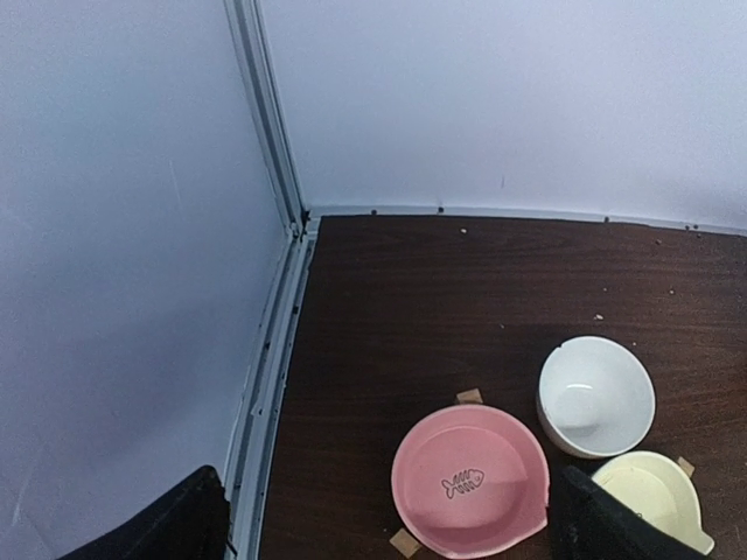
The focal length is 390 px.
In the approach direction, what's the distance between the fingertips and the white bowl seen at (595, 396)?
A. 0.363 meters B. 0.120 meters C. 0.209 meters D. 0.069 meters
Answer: C
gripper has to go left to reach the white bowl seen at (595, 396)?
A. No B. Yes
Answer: A
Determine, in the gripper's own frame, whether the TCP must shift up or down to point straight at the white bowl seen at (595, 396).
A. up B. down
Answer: B
